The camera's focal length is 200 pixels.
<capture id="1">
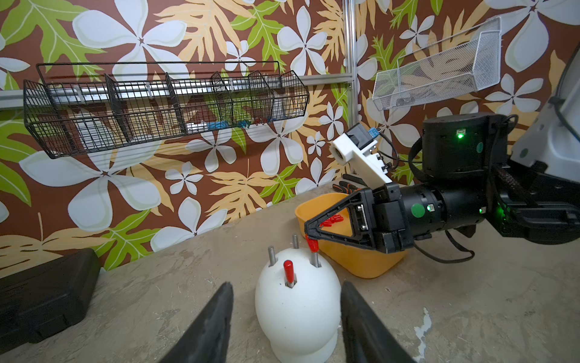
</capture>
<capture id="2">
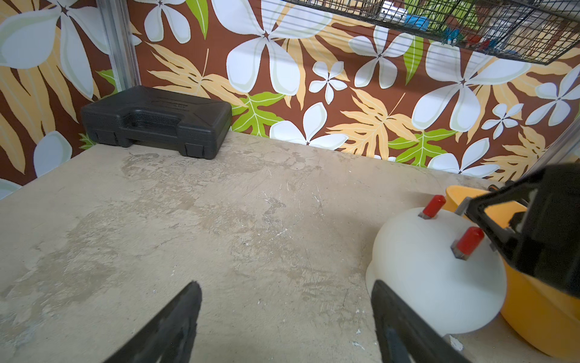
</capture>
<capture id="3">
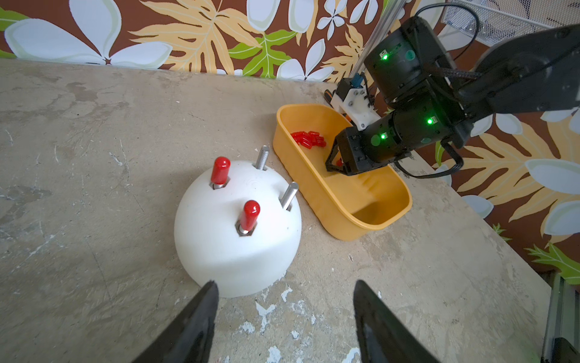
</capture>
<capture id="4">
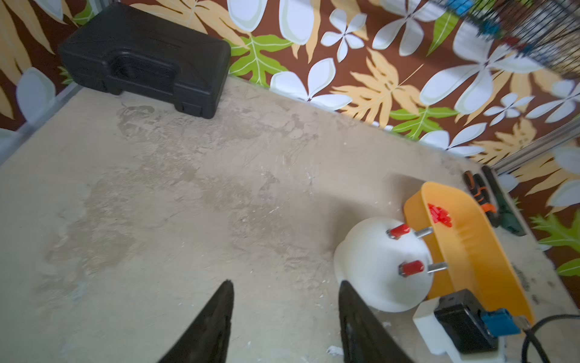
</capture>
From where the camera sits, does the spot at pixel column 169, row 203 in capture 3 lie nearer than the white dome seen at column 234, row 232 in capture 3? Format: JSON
{"value": false}
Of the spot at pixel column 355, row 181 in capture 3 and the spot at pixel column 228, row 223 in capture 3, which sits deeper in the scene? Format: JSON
{"value": "spot at pixel column 355, row 181 in capture 3"}
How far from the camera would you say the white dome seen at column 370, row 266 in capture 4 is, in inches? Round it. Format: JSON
{"value_in": 10}
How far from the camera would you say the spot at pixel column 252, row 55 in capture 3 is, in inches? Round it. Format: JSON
{"value_in": 21}
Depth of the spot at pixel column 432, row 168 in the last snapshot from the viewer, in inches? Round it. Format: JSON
{"value_in": 22}
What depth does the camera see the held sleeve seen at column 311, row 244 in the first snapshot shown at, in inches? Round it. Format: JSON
{"value_in": 10}
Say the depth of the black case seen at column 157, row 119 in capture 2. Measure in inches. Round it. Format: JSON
{"value_in": 15}
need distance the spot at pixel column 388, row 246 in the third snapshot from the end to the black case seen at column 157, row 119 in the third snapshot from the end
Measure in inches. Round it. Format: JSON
{"value_in": 17}
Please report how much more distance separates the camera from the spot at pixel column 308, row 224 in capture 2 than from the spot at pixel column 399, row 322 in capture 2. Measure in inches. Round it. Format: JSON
{"value_in": 10}
